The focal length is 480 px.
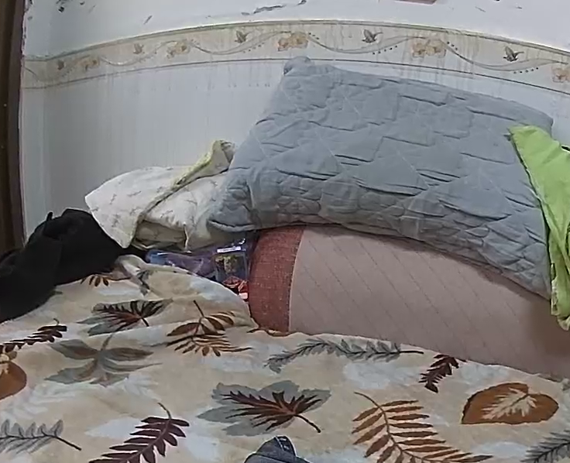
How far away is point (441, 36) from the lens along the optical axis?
3.081 feet

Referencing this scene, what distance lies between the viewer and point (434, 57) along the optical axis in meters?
0.95

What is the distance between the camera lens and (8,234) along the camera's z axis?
1291 millimetres

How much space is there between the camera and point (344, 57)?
1.02 metres

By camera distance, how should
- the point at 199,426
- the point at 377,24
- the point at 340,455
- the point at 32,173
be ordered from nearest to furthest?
the point at 340,455, the point at 199,426, the point at 377,24, the point at 32,173

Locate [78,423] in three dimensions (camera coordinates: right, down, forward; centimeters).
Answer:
(-25.4, 21.1, 49.8)

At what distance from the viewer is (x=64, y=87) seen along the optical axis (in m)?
1.29

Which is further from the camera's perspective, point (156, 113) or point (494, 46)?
point (156, 113)

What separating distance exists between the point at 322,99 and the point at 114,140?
64.8cm

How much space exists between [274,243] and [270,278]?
6.3 cm

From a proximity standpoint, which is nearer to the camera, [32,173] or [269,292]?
[269,292]

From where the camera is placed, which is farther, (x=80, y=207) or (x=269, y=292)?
(x=80, y=207)

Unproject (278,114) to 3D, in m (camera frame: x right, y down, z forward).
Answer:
(-0.016, -0.230, 0.907)

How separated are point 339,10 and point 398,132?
39.1 cm

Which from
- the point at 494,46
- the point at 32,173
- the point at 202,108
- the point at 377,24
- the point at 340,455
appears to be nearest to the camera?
the point at 340,455

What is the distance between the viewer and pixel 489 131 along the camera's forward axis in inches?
31.46

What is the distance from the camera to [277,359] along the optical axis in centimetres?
69.5

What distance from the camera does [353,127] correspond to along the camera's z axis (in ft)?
2.78

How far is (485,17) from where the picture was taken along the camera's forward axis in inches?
35.50

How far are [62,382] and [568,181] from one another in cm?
80.8

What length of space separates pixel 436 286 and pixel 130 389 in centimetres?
49.4

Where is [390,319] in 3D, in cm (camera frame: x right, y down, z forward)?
(17.4, 14.3, 76.3)

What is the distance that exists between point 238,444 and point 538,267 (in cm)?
51.2
